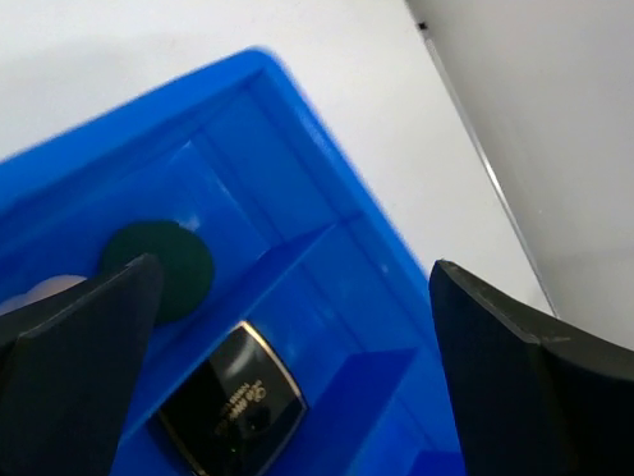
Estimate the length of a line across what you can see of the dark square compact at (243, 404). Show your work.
Actual size ≈ 6.2 cm
Endpoints: (189, 465), (281, 364)
Apparent size = √((281 - 189)² + (465 - 364)²) = 137 px
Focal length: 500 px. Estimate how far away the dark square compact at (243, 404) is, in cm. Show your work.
Distance = focal length × actual size / apparent size = 500 × 6.2 / 137 = 22.6 cm
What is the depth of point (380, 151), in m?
0.394
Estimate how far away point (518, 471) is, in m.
0.085
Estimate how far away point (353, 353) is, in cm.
30.2
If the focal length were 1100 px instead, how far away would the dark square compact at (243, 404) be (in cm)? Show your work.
Distance = focal length × actual size / apparent size = 1100 × 6.2 / 137 = 49.8 cm
